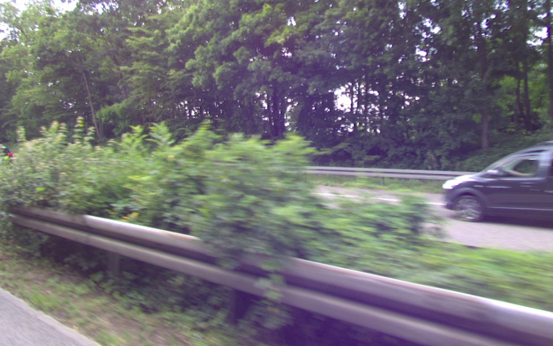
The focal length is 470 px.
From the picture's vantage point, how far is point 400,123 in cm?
2139

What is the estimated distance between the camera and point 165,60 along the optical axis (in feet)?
99.5

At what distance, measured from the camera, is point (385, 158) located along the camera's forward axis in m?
22.5

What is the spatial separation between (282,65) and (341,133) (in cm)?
483

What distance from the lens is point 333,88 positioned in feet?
70.6

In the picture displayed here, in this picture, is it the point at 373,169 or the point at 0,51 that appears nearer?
the point at 373,169

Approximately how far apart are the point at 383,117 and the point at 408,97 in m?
1.67

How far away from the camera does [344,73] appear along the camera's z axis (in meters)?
22.5

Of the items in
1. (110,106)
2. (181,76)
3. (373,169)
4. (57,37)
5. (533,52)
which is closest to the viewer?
(533,52)

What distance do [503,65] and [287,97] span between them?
39.4ft

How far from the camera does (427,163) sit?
21034mm

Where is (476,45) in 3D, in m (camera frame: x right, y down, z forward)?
(8.40, -5.19, 19.11)

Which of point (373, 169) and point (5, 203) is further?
point (373, 169)

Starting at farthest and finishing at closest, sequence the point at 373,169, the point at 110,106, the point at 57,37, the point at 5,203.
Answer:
the point at 110,106 → the point at 57,37 → the point at 373,169 → the point at 5,203

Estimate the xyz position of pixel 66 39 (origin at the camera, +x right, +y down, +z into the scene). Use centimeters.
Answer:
(-1478, -912, 3325)

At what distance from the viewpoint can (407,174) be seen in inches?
692

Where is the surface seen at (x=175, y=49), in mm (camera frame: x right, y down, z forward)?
(-6142, -7360, 28606)

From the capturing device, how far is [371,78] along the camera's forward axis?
22.9 metres

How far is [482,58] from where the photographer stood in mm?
19103

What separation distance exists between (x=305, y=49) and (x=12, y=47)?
5263cm

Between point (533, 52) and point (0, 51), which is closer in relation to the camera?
point (533, 52)

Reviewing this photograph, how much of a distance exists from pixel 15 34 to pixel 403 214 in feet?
201

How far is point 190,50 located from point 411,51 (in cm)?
1528
